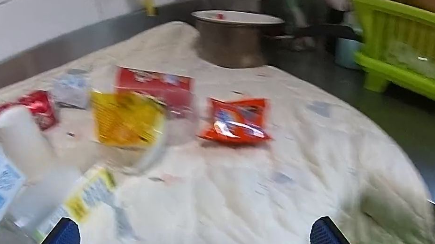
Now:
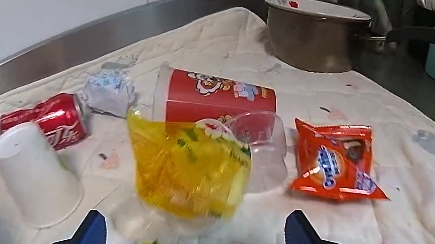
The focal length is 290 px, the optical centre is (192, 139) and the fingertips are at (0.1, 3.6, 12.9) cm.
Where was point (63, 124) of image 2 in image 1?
[40, 111]
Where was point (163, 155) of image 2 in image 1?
[113, 115]
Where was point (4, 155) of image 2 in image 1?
[2, 125]
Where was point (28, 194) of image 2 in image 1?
[20, 154]
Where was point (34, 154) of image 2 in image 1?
[23, 125]
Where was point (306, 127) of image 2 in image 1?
[217, 102]
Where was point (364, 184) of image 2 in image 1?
[254, 132]
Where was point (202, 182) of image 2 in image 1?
[138, 125]
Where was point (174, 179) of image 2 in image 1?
[121, 126]
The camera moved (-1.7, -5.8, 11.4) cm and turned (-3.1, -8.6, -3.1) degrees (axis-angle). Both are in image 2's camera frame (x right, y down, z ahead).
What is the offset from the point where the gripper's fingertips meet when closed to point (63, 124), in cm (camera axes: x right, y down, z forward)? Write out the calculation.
In image 1: (40, 111)
Lens distortion: too large to triangulate
Estimated depth ≈ 31.7 cm
Right of the camera ≈ -15.2 cm
Down from the camera ≈ -1.8 cm
Offset = (right, down, depth) - fingertips = (-15.2, -1.8, 31.7) - (0.1, 3.6, 12.9) = (-15.3, -5.4, 18.8) cm
Between the fingers? no
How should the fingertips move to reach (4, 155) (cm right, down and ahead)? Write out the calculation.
In image 1: (2, 125)
Lens distortion: too large to triangulate
Estimated depth ≈ 20.9 cm
Right of the camera ≈ -16.0 cm
Down from the camera ≈ 1.4 cm
Offset = (right, down, depth) - fingertips = (-16.0, 1.4, 20.9) - (0.1, 3.6, 12.9) = (-16.1, -2.2, 8.0) cm
Between the fingers? no
